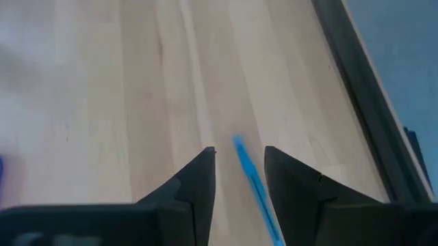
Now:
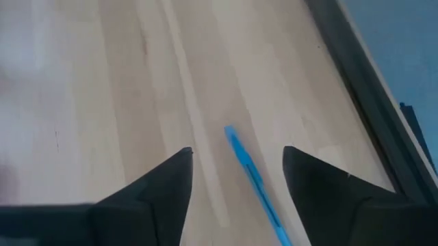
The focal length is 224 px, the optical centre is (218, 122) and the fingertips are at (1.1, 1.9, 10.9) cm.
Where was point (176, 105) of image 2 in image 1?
[186, 109]
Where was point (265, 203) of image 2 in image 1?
[267, 216]
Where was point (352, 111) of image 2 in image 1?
[357, 127]
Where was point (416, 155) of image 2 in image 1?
[416, 178]
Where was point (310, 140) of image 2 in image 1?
[315, 157]
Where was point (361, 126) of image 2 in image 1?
[365, 144]
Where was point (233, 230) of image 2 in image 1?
[232, 239]
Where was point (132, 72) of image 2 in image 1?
[146, 74]
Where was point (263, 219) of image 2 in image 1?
[263, 231]
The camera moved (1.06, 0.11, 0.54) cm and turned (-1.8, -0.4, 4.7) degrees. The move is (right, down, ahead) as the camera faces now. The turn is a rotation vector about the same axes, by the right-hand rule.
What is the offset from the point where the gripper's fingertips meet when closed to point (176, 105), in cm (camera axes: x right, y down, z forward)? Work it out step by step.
In image 1: (186, 109)
Lens distortion: small
Corrected for the turn = (186, 109) rotated by (1.8, 0.4, -4.7) degrees = (186, 105)
Shift in x = 186 - 176 = 10 px
Pixels from centre = 186 - 218 = -32 px
Depth = (focal length * move right - pixels from centre * move ahead) / shift = (224 * 1.06 - (-32) * 0.54) / 10 = (237.44 - (-17.28)) / 10 = 254.72 / 10 = 25.5 cm
Right of the camera = (x - centre x) * depth / focal length = (176 - 218) * 25.5 / 224 = -4.8 cm
Down from the camera = (y - centre y) * depth / focal length = (105 - 122) * 25.5 / 224 = -1.9 cm
From the fingertips = (right, down, depth) - fingertips = (-4.8, -1.9, 25.5) - (1.1, 1.9, 10.9) = (-5.9, -3.8, 14.6) cm
Between the fingers? no
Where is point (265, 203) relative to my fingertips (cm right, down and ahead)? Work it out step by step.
In image 1: (267, 216)
Lens distortion: small
Corrected for the turn = (267, 216) rotated by (1.8, 0.4, -4.7) degrees = (275, 204)
Shift in x = 275 - 265 = 10 px
Pixels from centre = 275 - 218 = 57 px
Depth = (focal length * move right - pixels from centre * move ahead) / shift = (224 * 1.06 - 57 * 0.54) / 10 = (237.44 - 30.78) / 10 = 206.66 / 10 = 20.7 cm
Right of the camera = (x - centre x) * depth / focal length = (265 - 218) * 20.7 / 224 = 4.3 cm
Down from the camera = (y - centre y) * depth / focal length = (203 - 122) * 20.7 / 224 = 7.5 cm
From the fingertips = (right, down, depth) - fingertips = (4.3, 7.5, 20.7) - (1.1, 1.9, 10.9) = (3.2, 5.6, 9.8) cm
Between the fingers? no
